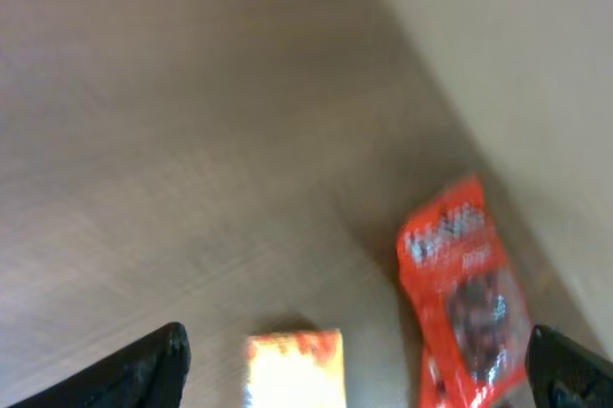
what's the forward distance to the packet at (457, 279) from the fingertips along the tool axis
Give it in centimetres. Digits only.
16.0
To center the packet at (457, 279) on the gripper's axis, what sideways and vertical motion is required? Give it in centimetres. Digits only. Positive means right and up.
7.4, -9.5
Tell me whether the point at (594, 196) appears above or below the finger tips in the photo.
above
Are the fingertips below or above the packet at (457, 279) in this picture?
below
